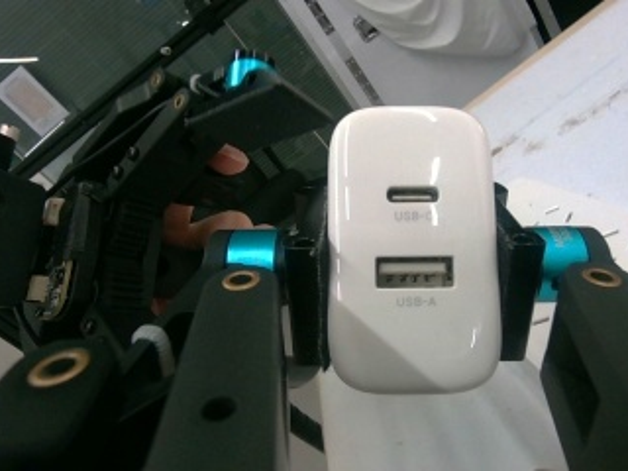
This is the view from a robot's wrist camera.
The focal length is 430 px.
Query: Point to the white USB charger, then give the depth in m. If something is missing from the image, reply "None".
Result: (415, 265), 0.09 metres
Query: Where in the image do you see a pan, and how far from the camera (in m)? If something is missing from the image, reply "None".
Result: None
